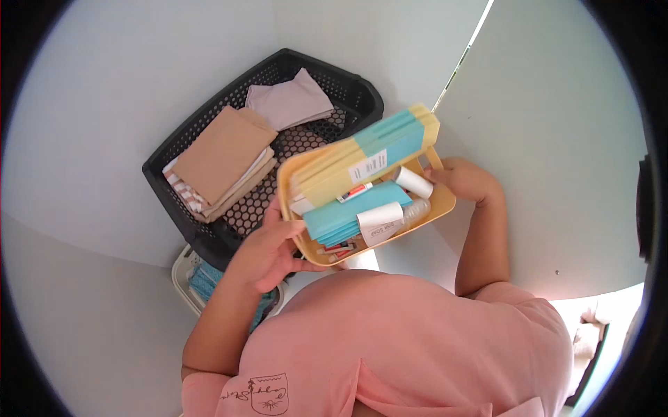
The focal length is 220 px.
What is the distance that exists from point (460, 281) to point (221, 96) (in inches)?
26.90

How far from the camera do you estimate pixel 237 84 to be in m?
0.46

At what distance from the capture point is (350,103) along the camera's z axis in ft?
1.74

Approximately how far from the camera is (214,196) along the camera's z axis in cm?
41.8

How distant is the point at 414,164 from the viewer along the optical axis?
345 mm

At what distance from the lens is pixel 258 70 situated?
486mm

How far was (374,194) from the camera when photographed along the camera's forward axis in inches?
12.87

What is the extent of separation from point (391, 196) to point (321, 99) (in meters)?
0.36

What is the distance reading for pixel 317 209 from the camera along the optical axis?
1.093 feet

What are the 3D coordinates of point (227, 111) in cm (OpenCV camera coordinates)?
(-25.8, -25.2, 46.9)

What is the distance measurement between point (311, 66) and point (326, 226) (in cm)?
47.1

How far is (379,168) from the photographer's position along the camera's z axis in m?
0.31

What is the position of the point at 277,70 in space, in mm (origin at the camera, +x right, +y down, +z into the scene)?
(-154, -427, 543)

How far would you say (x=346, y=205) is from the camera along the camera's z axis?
1.053ft

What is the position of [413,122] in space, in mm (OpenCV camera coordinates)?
(121, -122, 270)
